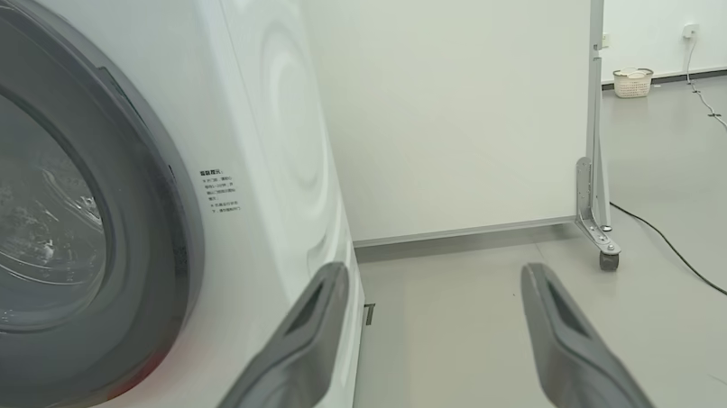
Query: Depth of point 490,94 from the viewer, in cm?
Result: around 96.0 cm
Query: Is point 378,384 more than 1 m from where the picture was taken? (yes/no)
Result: no
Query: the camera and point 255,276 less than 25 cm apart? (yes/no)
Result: no
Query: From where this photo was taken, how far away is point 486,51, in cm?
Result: around 93.4 cm
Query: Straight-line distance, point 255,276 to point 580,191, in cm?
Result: around 82.9 cm
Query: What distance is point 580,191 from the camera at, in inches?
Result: around 39.9 in
